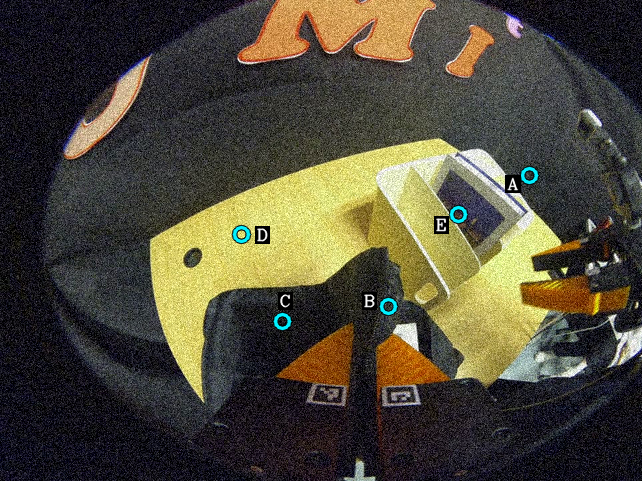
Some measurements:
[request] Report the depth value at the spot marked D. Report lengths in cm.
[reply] 49.8 centimetres
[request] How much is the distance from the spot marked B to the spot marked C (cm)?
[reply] 26.9 centimetres
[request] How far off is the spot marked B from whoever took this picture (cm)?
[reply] 11.8 centimetres
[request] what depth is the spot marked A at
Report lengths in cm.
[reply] 63.5 centimetres
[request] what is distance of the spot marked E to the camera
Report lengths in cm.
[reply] 31.3 centimetres
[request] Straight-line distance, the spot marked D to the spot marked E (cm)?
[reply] 47.2 centimetres
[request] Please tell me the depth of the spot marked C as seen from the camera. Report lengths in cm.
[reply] 33.8 centimetres
